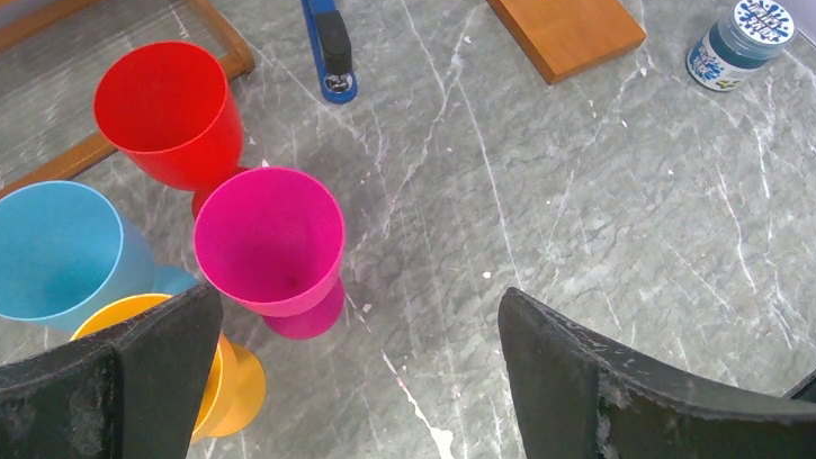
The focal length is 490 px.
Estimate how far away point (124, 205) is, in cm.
45.0
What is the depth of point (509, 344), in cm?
13.8
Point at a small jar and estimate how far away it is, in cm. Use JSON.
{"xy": [752, 33], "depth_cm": 46.0}
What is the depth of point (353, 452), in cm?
38.6
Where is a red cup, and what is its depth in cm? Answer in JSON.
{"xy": [166, 108], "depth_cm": 35.4}
